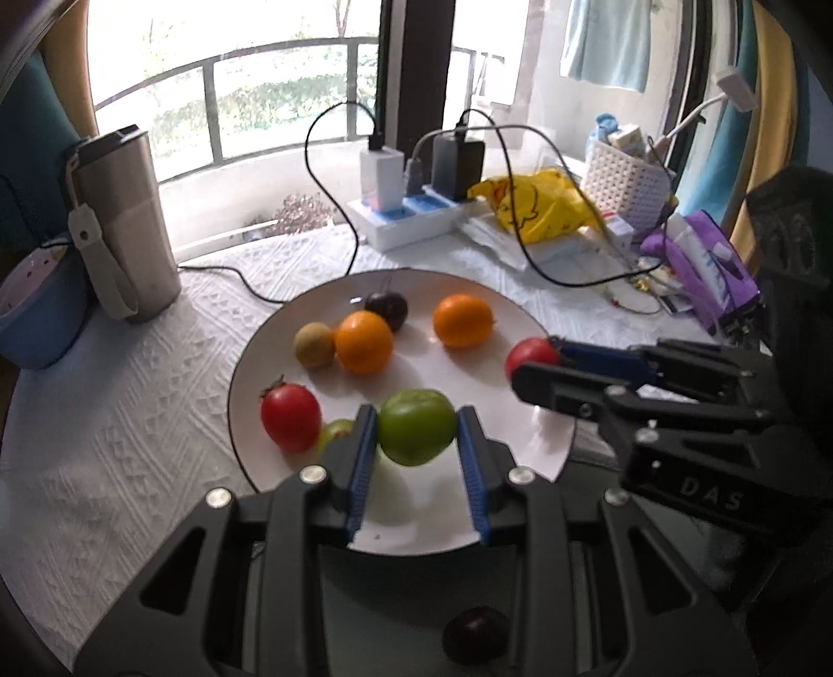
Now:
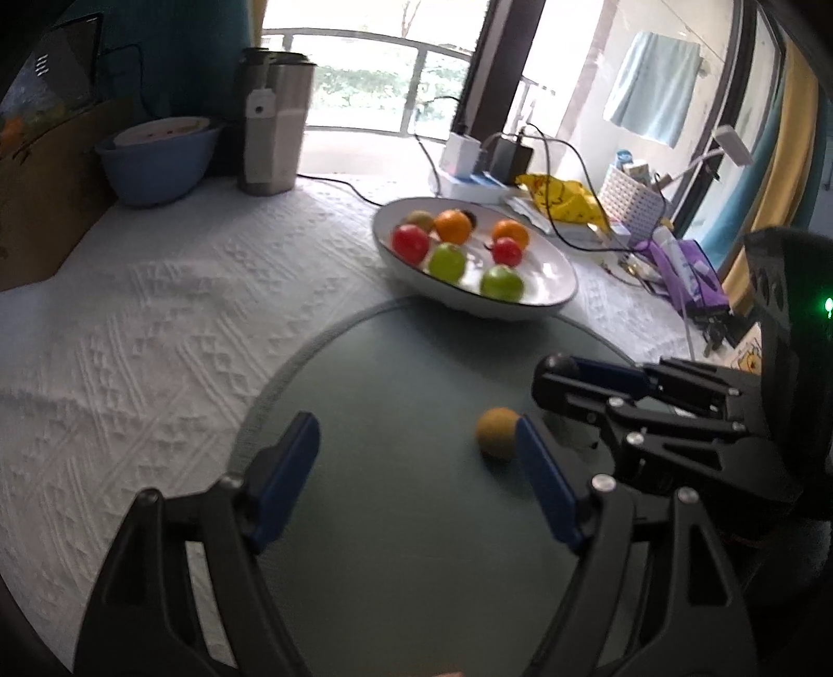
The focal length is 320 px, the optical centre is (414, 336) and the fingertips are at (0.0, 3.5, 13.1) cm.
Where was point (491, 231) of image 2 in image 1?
[431, 313]
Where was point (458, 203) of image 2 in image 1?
[378, 278]
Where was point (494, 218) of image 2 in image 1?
[433, 293]
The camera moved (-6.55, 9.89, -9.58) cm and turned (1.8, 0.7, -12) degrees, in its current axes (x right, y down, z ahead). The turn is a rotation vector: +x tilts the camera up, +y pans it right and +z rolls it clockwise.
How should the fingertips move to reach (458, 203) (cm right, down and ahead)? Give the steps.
Match in image 1: (378, 278)
Lens distortion: too large to triangulate
Estimated depth ≈ 30.9 cm
Right of the camera ≈ 4.6 cm
Down from the camera ≈ -13.8 cm
Offset = (right, down, depth) - fingertips = (4.6, -13.8, 30.9) - (0.0, 3.5, 13.1) = (4.6, -17.3, 17.8) cm
Between the fingers? no
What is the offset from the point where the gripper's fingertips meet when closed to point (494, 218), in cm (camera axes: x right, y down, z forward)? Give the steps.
Match in image 1: (433, 293)
Lens distortion: too large to triangulate
Estimated depth ≈ 31.0 cm
Right of the camera ≈ 8.4 cm
Down from the camera ≈ -12.2 cm
Offset = (right, down, depth) - fingertips = (8.4, -12.2, 31.0) - (0.0, 3.5, 13.1) = (8.4, -15.7, 17.9) cm
Between the fingers? no
